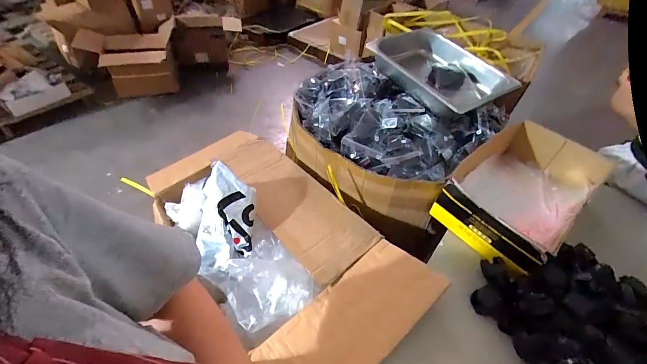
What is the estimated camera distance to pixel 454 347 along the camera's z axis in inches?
18.56

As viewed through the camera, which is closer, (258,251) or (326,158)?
(258,251)

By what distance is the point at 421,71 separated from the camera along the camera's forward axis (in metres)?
0.874

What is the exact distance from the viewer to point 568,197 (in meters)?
0.677

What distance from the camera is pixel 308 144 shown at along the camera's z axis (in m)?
0.797

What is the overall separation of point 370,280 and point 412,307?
94 millimetres

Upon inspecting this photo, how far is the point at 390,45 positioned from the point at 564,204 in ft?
1.886

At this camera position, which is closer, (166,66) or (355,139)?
(355,139)

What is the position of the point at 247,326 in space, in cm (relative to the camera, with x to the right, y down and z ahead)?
(-14.2, 27.1, 58.8)

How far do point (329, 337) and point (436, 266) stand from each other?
22.2 cm

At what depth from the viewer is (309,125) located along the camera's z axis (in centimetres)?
78.4

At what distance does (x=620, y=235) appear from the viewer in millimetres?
682

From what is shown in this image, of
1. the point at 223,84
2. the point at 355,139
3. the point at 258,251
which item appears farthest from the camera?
the point at 223,84

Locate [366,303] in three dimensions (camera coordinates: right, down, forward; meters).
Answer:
(0.074, 0.208, 0.540)

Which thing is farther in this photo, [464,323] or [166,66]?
[166,66]

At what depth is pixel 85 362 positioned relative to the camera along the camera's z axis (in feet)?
0.572

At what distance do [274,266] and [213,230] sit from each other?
6.88 inches

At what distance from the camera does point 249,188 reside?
67.1 centimetres

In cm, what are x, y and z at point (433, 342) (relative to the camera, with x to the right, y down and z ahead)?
(16.5, 24.1, 47.1)

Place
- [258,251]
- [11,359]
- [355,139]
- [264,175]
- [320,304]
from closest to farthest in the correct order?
[11,359]
[320,304]
[258,251]
[355,139]
[264,175]

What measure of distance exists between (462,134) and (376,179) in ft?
0.794

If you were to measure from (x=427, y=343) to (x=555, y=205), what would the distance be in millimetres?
445

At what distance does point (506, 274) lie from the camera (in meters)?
0.541
